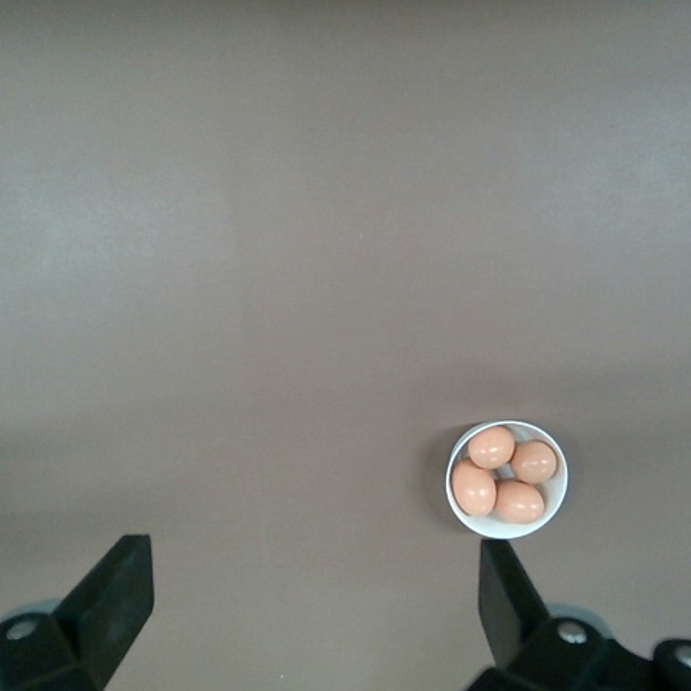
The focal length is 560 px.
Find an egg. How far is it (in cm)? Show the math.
Location: (471, 482)
Edges: (469, 461), (478, 514)
Size in pixels = sqrt((478 - 469)**2 + (514 - 461)**2) = 54 px
Real size ~ 5.0 cm
Distance from the camera = focal length * real size / size in pixels = 560 * 5.0 / 54 = 51.9 cm
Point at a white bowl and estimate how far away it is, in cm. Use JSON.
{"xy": [490, 526], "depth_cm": 54.5}
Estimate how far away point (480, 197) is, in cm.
54.0
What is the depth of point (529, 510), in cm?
51.9
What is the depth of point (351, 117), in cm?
52.8
